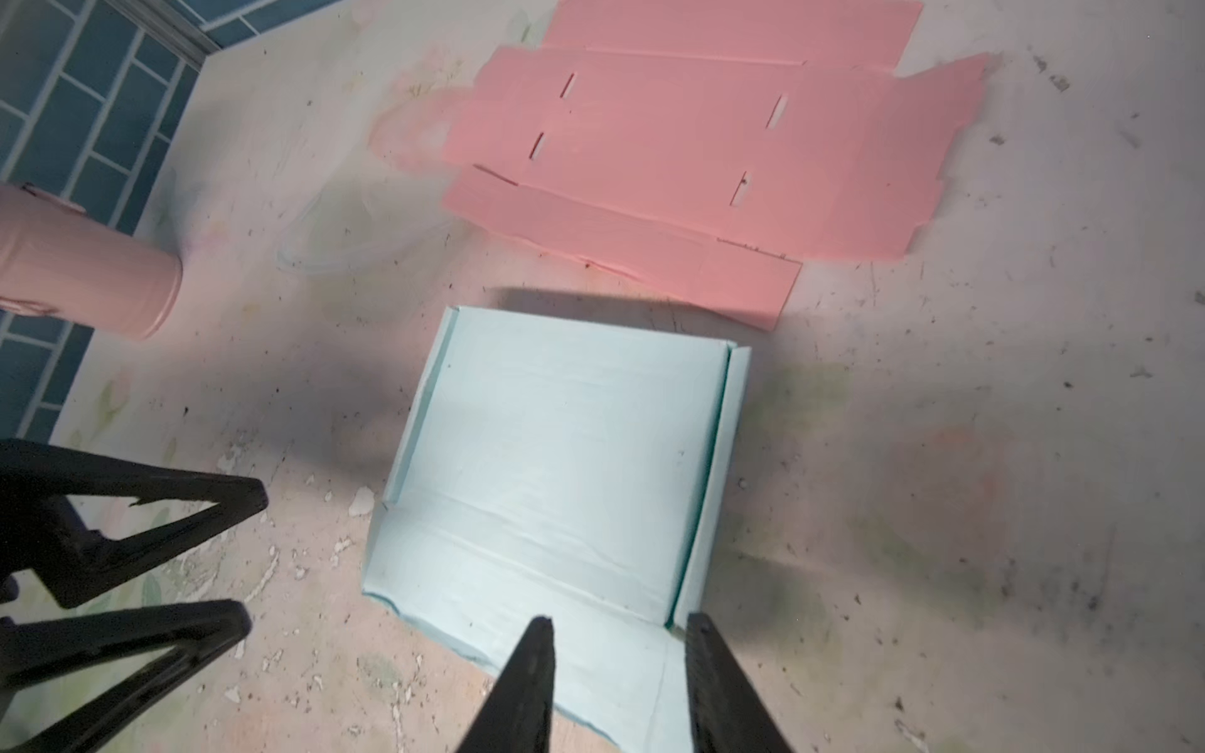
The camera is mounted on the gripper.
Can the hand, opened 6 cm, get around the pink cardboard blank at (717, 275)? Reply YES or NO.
YES
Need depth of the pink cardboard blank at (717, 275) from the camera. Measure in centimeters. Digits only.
21.9
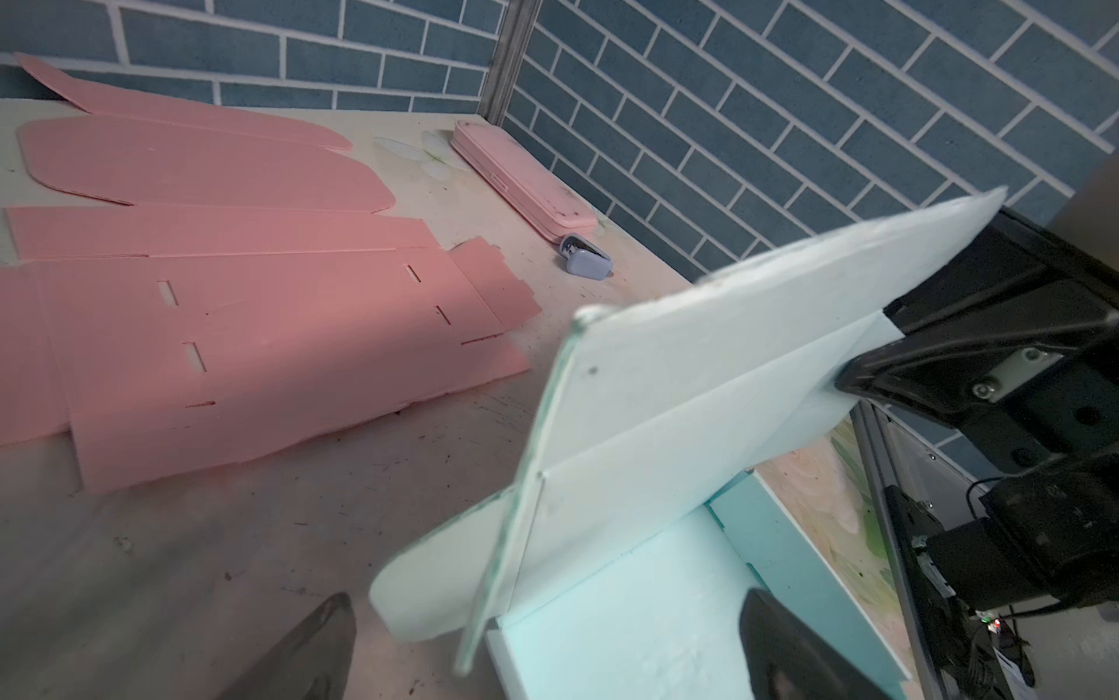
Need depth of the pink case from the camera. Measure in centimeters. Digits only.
46.1
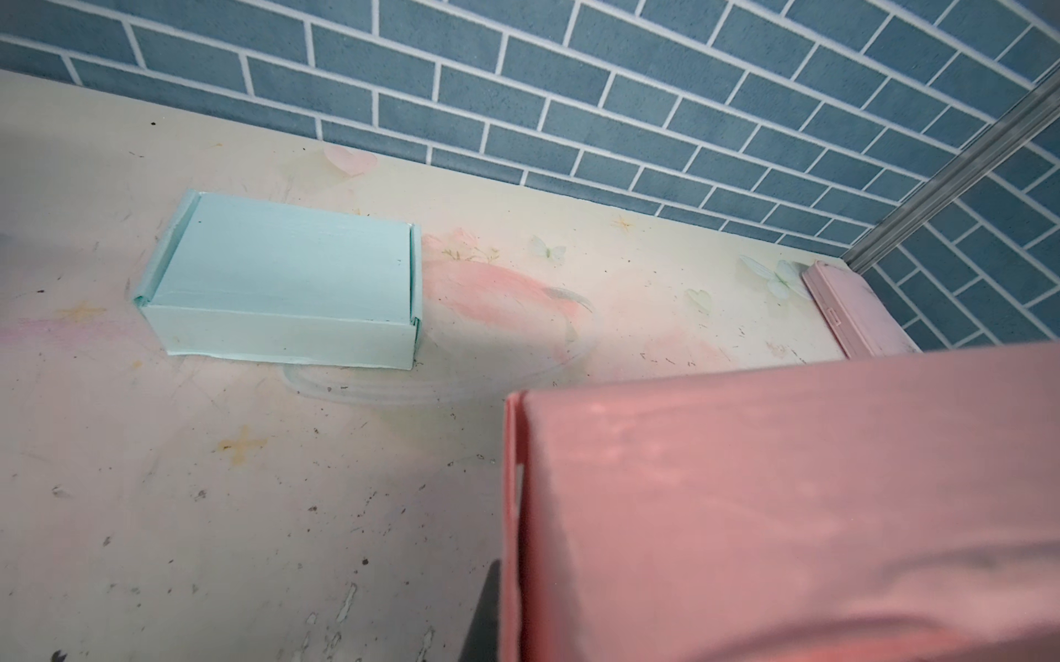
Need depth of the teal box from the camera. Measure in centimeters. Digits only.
23.9
